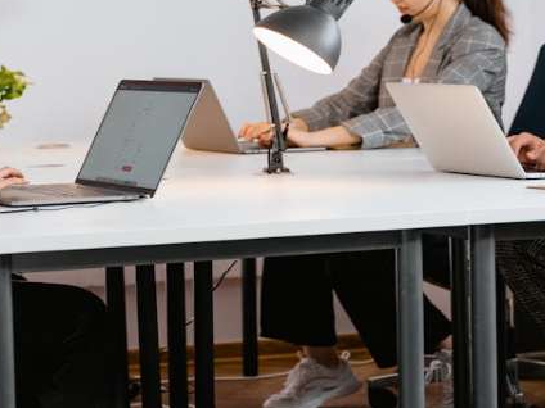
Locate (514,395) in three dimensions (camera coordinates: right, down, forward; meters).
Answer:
(0.60, 0.48, 3.98)

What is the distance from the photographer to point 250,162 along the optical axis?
355 centimetres

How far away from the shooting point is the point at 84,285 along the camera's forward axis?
4.79 meters

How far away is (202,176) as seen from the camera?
3.18 m

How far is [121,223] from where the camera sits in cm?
227

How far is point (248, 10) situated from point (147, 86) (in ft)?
7.52

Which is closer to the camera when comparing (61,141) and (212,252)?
(212,252)

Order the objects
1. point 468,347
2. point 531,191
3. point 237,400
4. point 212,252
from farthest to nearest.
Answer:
point 237,400 → point 468,347 → point 531,191 → point 212,252

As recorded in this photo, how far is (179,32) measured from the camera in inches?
195

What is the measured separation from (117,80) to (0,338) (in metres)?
2.73

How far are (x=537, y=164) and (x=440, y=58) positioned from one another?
42.7 inches

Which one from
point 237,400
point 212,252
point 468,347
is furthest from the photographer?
point 237,400

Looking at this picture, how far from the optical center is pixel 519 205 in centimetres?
248

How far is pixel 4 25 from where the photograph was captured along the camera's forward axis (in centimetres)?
473

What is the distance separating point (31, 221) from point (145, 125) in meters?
0.47

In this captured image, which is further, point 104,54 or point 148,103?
point 104,54

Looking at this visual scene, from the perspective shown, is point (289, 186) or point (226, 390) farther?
point (226, 390)

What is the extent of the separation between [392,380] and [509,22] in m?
1.01

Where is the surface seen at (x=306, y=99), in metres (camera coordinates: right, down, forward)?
(0.11, -0.34, 5.13)

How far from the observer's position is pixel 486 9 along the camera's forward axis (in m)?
4.20

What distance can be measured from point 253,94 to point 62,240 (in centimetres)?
296

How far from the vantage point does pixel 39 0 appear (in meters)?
4.76

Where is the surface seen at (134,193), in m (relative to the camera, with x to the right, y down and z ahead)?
(-0.24, -0.02, 2.68)
